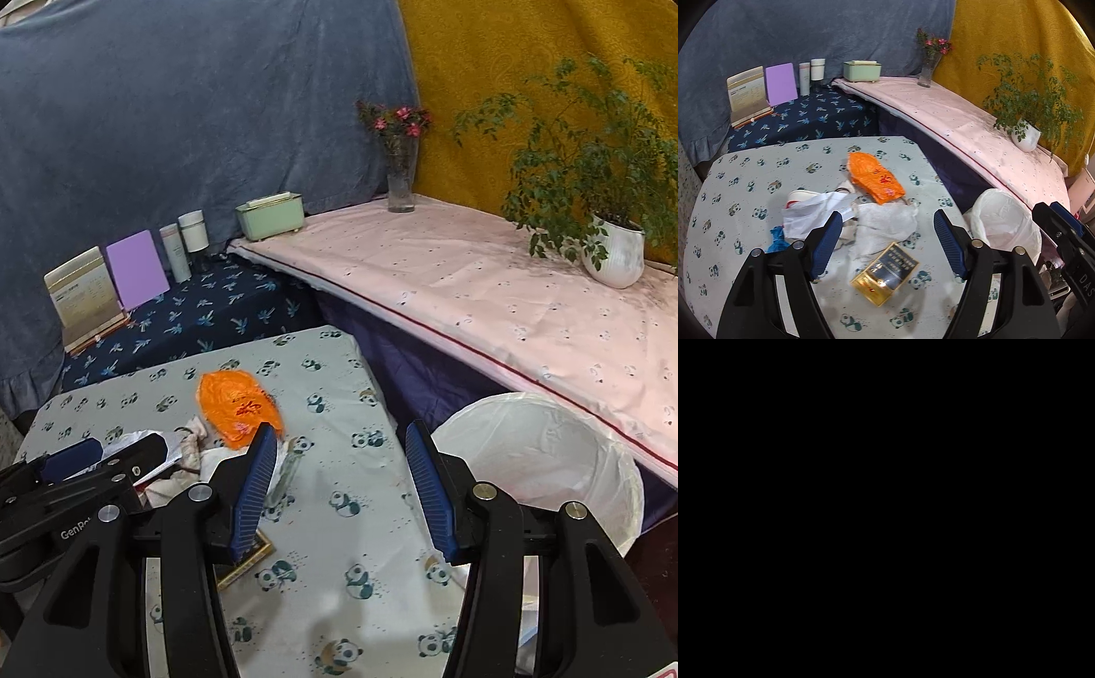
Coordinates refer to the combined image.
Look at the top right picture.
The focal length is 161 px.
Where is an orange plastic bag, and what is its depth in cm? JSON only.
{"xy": [875, 177], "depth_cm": 30.2}
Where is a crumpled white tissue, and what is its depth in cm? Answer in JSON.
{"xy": [887, 224], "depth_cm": 24.8}
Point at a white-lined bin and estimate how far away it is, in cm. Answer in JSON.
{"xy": [1004, 222], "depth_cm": 38.3}
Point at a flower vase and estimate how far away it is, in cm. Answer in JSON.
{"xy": [927, 70], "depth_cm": 92.8}
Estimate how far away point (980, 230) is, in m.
0.258
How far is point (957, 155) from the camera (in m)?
0.450
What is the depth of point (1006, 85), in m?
0.449
